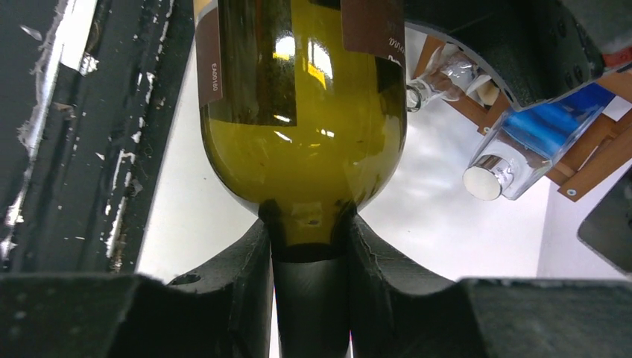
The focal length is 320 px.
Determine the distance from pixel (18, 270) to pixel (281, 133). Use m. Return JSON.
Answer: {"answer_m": 0.238}
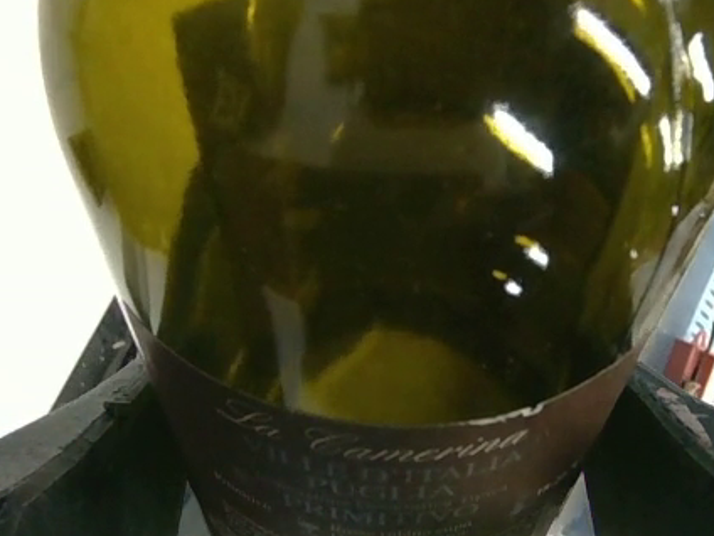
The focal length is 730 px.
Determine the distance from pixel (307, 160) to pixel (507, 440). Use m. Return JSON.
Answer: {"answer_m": 0.039}
